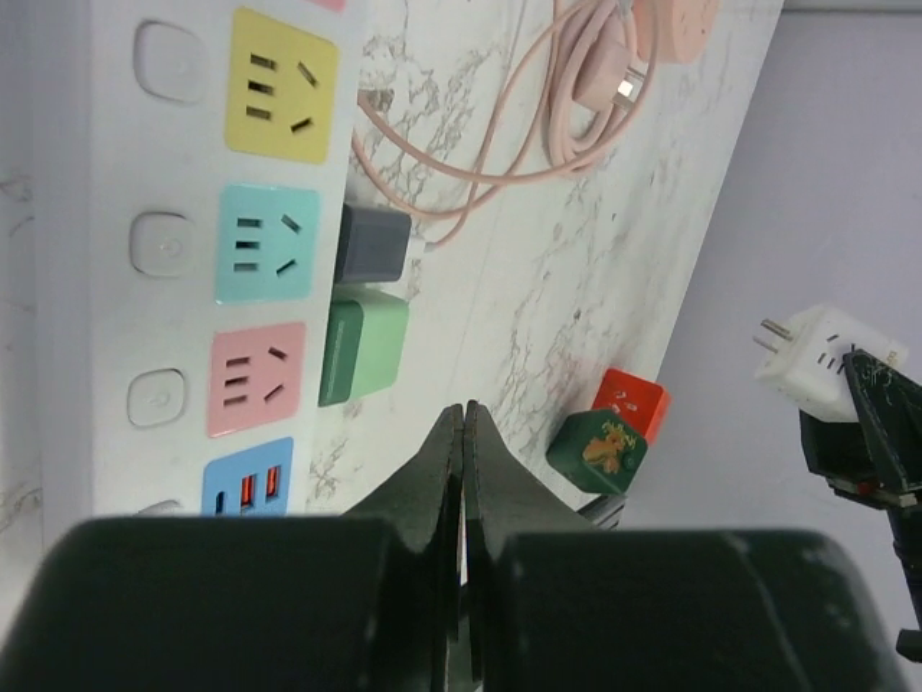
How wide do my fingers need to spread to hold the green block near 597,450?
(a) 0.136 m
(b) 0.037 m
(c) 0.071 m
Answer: c
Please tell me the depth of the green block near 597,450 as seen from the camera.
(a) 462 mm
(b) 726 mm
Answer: a
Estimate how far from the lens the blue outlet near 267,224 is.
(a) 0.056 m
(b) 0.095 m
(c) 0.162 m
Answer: c
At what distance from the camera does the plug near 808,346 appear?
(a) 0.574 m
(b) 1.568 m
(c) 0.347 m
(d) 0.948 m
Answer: c
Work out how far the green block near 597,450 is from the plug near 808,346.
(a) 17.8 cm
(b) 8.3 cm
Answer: a
